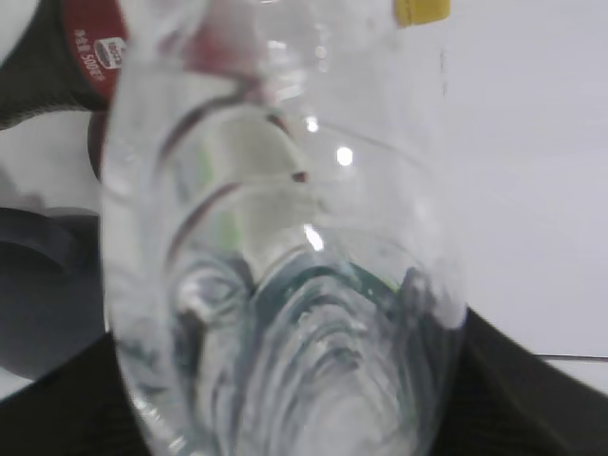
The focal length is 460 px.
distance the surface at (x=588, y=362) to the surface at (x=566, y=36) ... 25.1 cm
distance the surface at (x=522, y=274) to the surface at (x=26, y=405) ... 37.6 cm
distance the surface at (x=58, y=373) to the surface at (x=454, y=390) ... 6.9 cm
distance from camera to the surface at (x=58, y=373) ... 7.6 cm
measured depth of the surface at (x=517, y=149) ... 35.3 cm
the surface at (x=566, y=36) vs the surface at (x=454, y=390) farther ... The surface at (x=566, y=36)
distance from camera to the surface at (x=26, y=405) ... 6.6 cm
